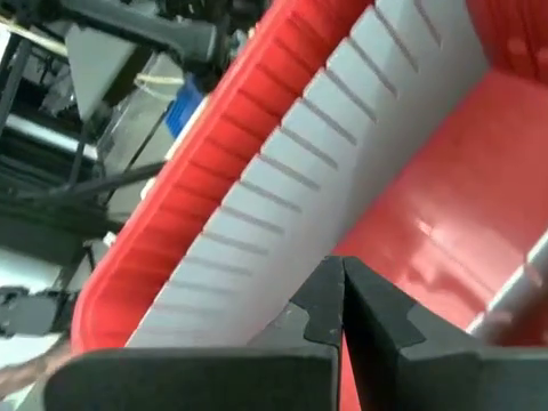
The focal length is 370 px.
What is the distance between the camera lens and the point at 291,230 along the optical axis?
38.3cm

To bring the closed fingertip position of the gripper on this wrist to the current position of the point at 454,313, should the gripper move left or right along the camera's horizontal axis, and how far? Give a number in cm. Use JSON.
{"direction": "right", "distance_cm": 15.3}

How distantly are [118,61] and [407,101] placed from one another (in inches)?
29.72

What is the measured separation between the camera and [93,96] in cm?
93.1

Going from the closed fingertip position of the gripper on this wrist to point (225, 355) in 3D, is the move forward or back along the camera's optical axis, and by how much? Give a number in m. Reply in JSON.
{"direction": "back", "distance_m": 0.072}

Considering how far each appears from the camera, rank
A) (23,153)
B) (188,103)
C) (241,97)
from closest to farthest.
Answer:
(241,97) → (188,103) → (23,153)

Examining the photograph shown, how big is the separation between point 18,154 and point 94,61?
2.059 m

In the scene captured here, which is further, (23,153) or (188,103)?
(23,153)

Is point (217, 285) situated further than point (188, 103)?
No

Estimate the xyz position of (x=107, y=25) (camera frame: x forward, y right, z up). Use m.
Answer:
(0.575, -0.247, 0.269)

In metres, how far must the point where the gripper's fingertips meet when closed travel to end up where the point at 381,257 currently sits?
0.312

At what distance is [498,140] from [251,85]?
247mm

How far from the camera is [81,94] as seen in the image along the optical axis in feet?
3.245

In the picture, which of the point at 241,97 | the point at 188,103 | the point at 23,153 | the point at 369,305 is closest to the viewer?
the point at 369,305

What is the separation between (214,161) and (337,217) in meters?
0.150

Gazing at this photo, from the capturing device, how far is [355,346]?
84 millimetres

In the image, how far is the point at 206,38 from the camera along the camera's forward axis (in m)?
0.585

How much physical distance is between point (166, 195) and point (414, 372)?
1.030ft

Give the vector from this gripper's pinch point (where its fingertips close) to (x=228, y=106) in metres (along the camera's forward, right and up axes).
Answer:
(0.208, -0.058, 0.102)

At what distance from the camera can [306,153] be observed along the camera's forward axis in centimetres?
33.5

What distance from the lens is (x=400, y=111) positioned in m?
0.355

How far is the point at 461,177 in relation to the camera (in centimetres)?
36.5

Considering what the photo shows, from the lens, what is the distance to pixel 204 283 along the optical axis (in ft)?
1.181

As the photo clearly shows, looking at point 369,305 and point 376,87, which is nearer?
point 369,305

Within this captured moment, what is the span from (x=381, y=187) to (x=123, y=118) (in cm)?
326.9

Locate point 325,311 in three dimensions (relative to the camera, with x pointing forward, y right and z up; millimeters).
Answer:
(70, 10, -20)

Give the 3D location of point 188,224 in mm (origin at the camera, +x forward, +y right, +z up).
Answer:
(365, -81, -18)
